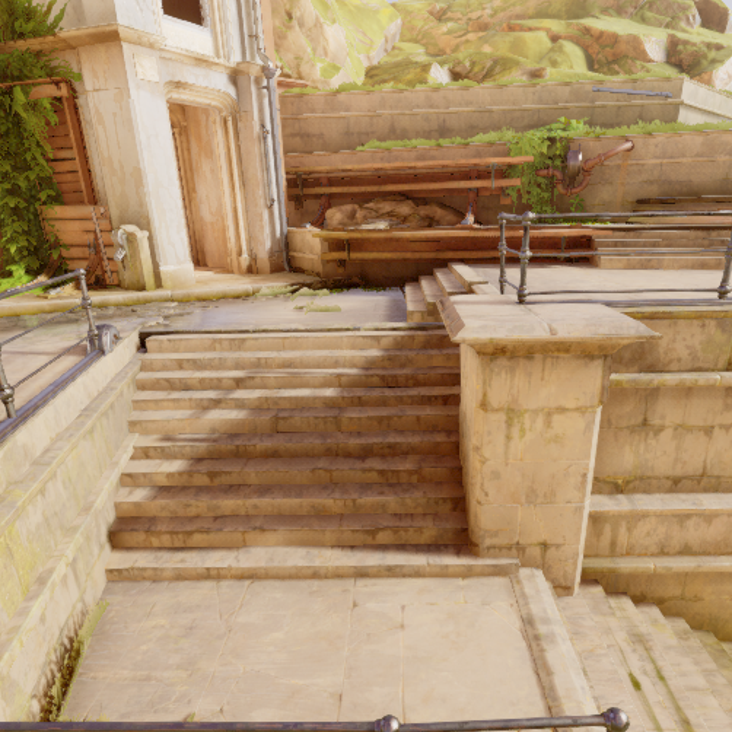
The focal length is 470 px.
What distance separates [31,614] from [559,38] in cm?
2302

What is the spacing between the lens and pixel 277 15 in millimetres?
14560

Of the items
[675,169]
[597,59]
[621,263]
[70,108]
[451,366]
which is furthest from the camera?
[597,59]

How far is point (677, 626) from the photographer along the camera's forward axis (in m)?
5.17

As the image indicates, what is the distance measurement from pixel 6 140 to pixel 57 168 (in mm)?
934

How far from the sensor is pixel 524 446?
4.23m

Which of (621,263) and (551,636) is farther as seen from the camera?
(621,263)

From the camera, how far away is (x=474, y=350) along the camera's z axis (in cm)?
417

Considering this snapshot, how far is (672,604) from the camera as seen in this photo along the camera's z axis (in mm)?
5231

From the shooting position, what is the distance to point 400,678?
12.1 ft

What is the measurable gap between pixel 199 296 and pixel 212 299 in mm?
306

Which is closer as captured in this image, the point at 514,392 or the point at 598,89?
the point at 514,392

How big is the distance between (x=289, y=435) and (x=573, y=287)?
14.2ft

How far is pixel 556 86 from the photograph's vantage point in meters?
11.8

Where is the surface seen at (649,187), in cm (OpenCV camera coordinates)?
(662, -416, 1040)

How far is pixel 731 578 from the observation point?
5066mm

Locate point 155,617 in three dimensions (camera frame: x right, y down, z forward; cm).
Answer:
(-191, 230, 443)

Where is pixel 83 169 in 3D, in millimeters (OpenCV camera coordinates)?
(-5586, -3915, 9673)

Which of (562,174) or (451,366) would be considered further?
(562,174)

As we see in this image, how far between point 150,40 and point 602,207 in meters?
10.0

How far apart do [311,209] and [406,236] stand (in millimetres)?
5148

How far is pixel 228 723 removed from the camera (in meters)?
2.44

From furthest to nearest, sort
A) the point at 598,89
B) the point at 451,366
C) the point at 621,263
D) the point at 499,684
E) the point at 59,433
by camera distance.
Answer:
the point at 598,89 > the point at 621,263 > the point at 451,366 > the point at 59,433 > the point at 499,684
